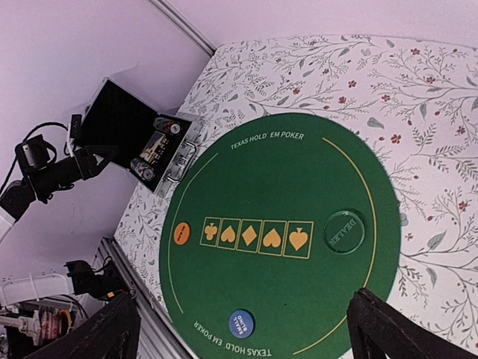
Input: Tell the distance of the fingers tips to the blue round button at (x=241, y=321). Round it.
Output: ~32 cm
